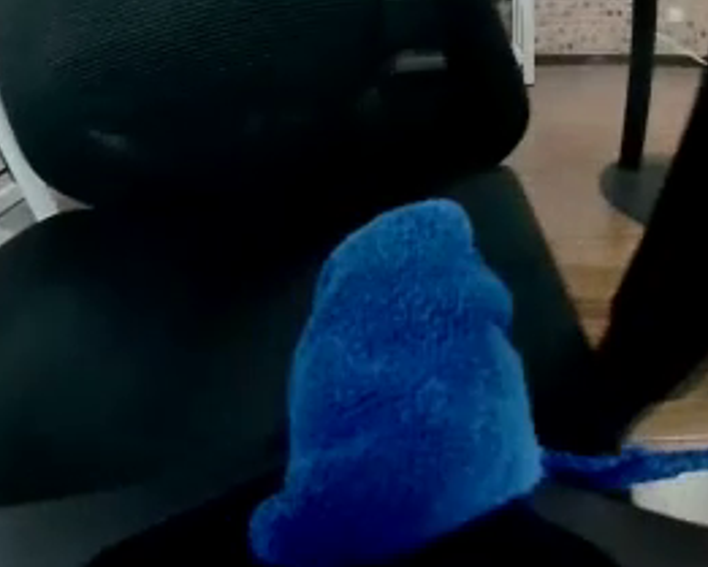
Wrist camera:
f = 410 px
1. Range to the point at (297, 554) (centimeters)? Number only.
9.3
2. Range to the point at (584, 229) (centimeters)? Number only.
93.4
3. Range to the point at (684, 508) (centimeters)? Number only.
42.4
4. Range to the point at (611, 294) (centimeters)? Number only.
75.2
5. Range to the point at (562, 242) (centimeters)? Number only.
91.5
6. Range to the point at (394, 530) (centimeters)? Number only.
9.0
